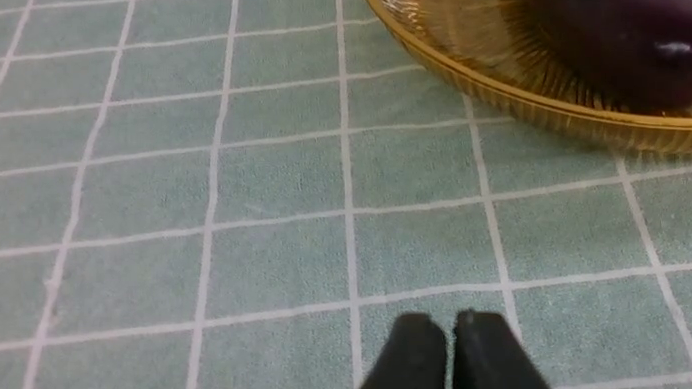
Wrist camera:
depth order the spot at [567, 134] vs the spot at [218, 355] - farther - the spot at [567, 134]
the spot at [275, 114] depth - 0.353 metres
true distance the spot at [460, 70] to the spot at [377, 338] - 0.095 metres
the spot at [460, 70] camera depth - 0.302 metres
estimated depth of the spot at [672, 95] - 0.295 metres
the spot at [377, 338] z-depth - 0.270 metres
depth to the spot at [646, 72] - 0.296 metres
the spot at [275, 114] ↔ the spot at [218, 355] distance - 0.112 metres
